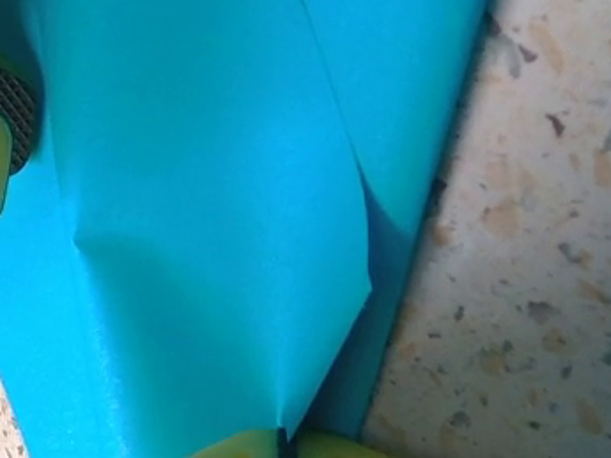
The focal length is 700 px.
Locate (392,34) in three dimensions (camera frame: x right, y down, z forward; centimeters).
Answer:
(0.9, -2.0, 7.1)

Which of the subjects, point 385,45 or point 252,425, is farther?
point 252,425

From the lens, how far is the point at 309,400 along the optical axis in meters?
0.088

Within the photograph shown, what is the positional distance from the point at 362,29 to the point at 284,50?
1.0 centimetres

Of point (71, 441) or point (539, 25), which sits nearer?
point (539, 25)

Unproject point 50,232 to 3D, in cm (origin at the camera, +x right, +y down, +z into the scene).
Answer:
(-4.3, 0.1, 11.4)

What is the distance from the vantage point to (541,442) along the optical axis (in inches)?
2.96

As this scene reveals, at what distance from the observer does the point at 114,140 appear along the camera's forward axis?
0.319 feet

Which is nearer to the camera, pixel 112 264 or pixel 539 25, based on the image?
pixel 539 25

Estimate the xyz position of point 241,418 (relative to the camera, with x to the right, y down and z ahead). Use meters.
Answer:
(-0.009, 0.026, 0.096)

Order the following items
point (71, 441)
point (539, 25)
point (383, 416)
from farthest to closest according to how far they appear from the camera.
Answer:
point (71, 441) > point (383, 416) > point (539, 25)

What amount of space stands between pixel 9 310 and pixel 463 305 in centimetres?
8.7

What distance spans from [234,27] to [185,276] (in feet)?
0.113

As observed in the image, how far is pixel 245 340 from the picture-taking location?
0.302ft

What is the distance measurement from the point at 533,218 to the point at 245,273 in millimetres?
37

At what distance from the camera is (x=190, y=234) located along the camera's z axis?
0.093m

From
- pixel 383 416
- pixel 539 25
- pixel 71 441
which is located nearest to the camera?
pixel 539 25

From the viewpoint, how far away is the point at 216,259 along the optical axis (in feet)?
0.299

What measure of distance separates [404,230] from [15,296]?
80 mm

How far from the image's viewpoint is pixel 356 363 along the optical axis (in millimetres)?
85

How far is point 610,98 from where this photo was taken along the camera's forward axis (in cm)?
6.4

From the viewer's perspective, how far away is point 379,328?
0.269ft
